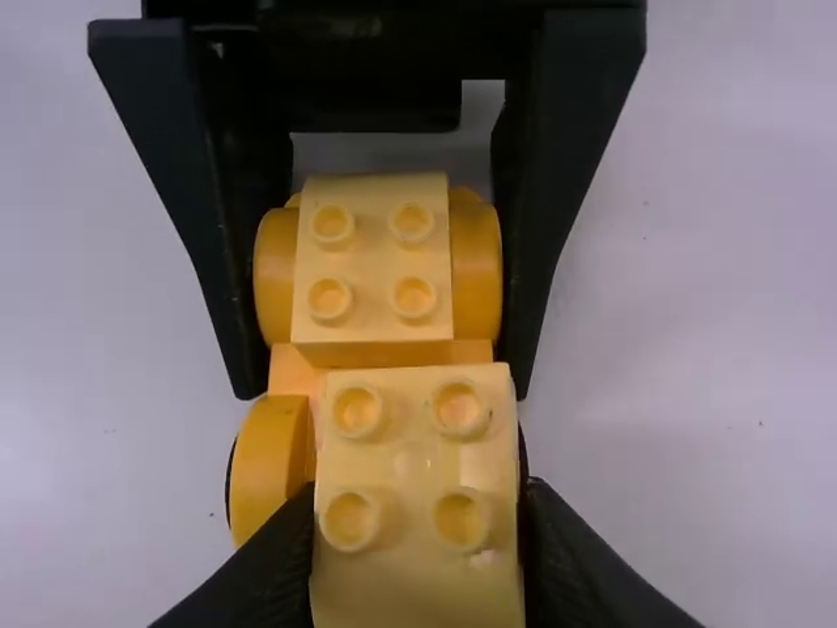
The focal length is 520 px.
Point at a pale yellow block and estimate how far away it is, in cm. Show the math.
Pixel: (373, 300)
Endpoints: (294, 272), (449, 268)
Size in the image = √((449 - 294)² + (272 - 268)²) = 155 px
Actual size ≈ 2.9 cm
Distance from the camera = focal length · actual size / size in the image = 520 · 2.9 / 155 = 9.7 cm
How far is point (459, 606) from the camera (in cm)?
7.9
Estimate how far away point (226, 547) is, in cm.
12.5
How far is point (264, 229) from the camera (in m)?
0.101
